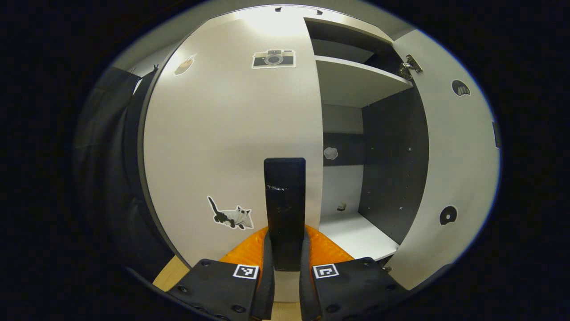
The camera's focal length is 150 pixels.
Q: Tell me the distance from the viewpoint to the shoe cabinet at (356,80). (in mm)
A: 218
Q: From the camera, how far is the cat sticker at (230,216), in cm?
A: 14.0
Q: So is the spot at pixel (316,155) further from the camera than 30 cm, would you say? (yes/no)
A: no
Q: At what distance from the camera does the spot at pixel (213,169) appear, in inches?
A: 5.3
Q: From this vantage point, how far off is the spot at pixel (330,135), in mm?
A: 413
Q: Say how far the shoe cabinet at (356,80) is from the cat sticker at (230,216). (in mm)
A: 339
